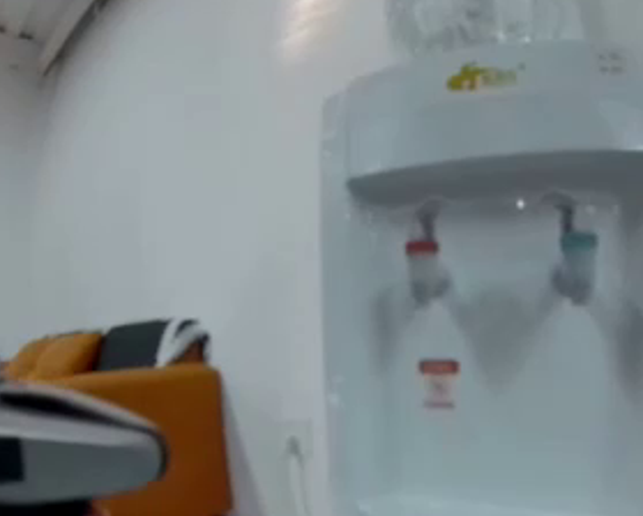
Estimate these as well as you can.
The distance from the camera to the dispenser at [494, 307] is 25.2 cm.
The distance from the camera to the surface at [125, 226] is 123.3 cm.
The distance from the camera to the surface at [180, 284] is 96.3 cm.
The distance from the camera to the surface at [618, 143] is 19.7 cm.
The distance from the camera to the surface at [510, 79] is 24.5 cm.
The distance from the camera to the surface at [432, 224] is 28.8 cm.
